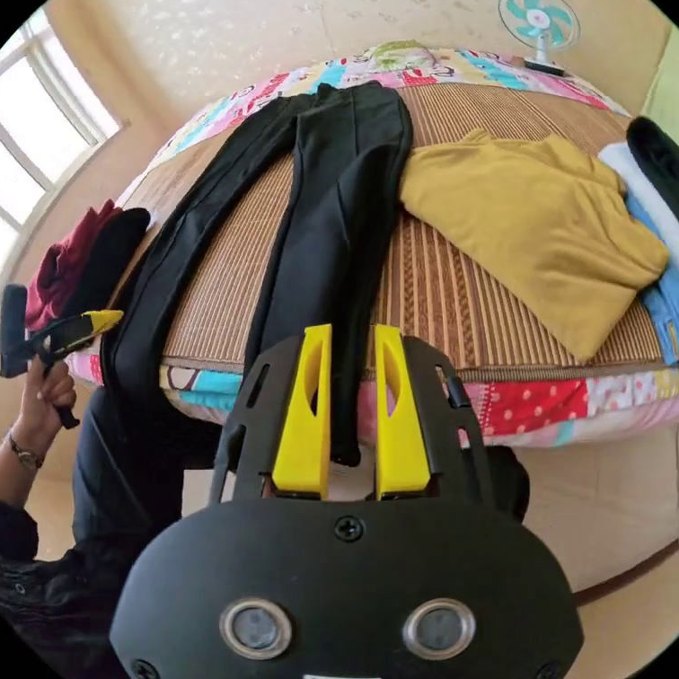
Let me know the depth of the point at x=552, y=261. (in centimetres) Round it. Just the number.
21
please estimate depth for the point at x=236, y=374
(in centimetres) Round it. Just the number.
32
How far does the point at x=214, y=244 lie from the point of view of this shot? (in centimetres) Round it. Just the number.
45
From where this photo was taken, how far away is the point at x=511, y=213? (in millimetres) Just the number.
233
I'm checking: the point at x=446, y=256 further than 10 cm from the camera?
Yes
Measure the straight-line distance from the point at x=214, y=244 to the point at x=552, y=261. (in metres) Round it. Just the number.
0.55
